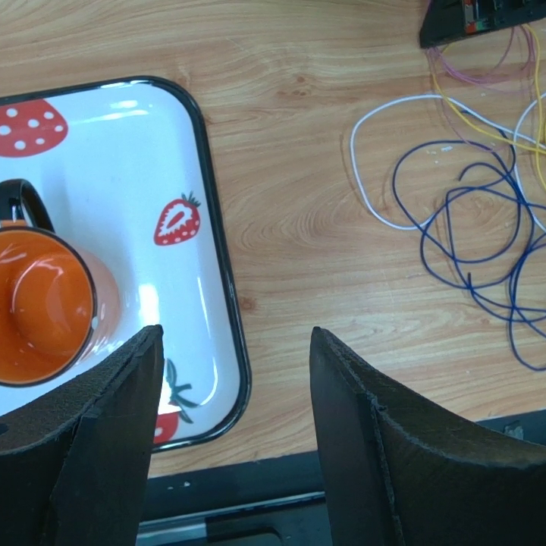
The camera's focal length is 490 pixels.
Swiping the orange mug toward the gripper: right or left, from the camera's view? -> Right.
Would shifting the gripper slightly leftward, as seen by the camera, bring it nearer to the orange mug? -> Yes.
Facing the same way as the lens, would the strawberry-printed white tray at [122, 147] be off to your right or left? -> Left.
